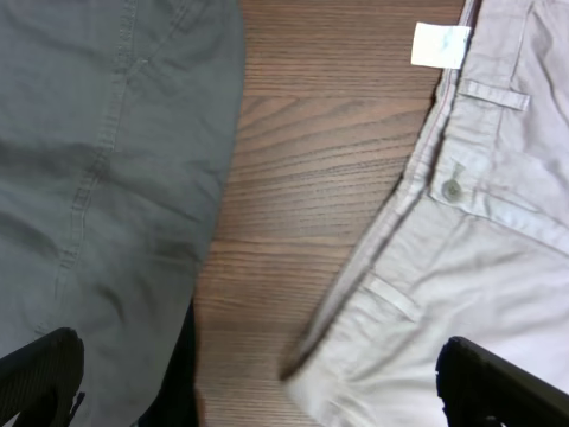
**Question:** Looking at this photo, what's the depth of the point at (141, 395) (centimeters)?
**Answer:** 27.9 centimeters

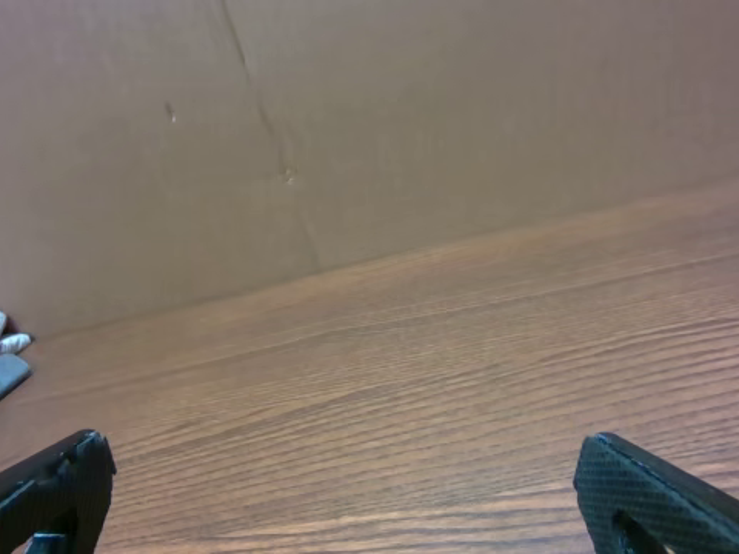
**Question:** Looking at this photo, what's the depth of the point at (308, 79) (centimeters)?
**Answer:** 54.1 centimeters

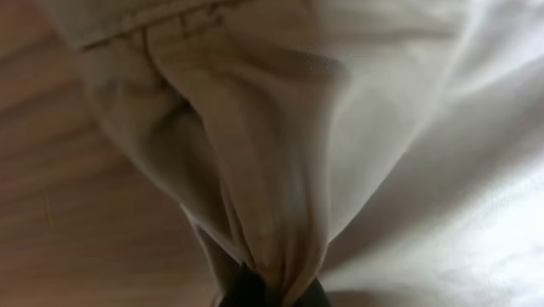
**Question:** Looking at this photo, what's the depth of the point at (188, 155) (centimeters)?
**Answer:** 13.5 centimeters

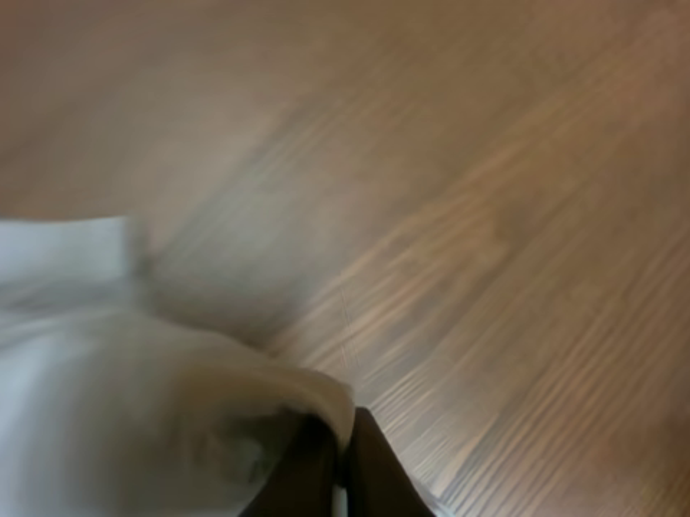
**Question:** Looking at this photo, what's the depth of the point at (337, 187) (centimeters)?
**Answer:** 35.4 centimeters

